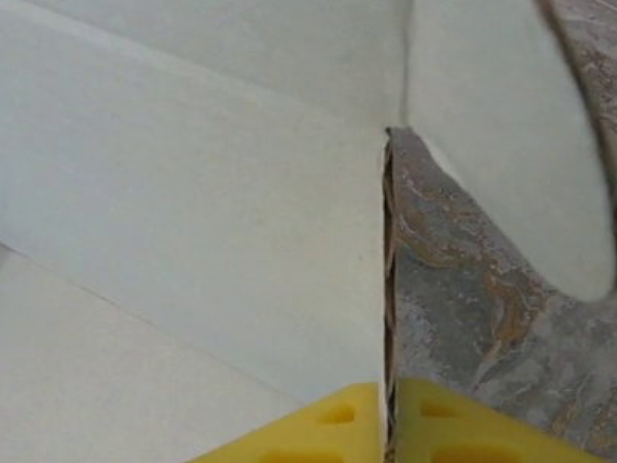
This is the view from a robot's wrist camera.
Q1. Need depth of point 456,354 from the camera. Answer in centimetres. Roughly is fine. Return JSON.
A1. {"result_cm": 22}

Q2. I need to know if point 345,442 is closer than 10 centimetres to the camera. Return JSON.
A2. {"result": true}

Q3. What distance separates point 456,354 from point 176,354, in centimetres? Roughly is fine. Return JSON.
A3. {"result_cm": 10}

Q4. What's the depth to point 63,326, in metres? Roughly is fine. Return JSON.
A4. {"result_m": 0.24}

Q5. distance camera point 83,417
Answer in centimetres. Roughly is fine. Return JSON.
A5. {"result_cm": 22}

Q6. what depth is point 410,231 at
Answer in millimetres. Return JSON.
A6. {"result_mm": 251}

